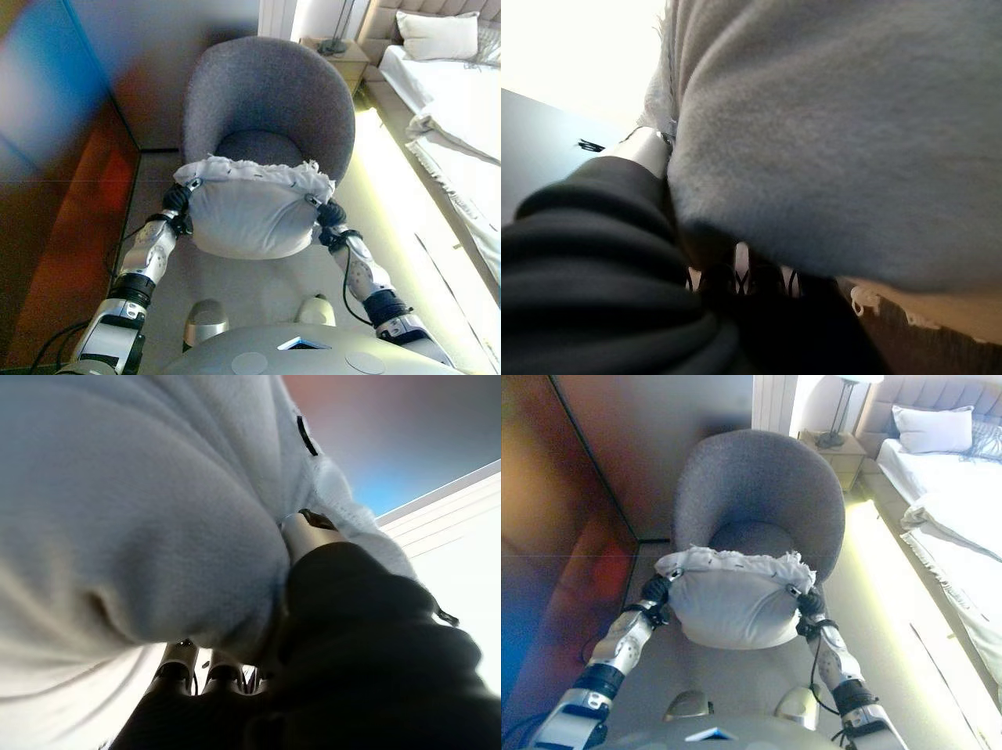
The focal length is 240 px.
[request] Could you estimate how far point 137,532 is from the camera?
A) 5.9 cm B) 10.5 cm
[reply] A
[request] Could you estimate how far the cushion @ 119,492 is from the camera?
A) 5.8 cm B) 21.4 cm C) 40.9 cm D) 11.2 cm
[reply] A
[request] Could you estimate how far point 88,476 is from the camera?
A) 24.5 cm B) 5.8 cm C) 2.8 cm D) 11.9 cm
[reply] B
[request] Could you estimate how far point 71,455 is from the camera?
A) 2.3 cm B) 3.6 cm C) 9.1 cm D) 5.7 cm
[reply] D
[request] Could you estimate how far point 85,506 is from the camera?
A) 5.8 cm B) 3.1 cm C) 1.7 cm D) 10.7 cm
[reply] A
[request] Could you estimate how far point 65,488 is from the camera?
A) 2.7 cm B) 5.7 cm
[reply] B
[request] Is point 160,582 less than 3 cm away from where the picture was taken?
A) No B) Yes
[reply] A
